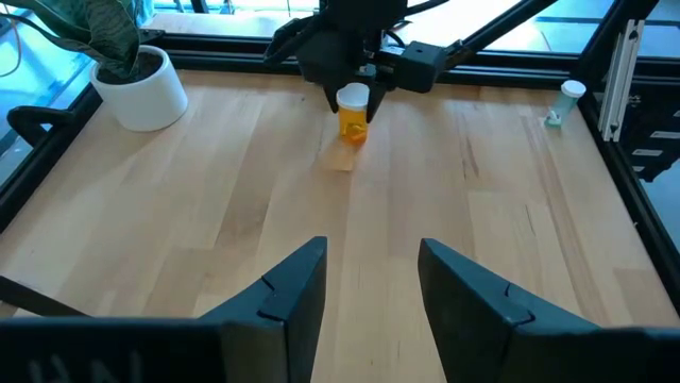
Fingertips: closer than 6 inches to the white cap at 353,95?
No

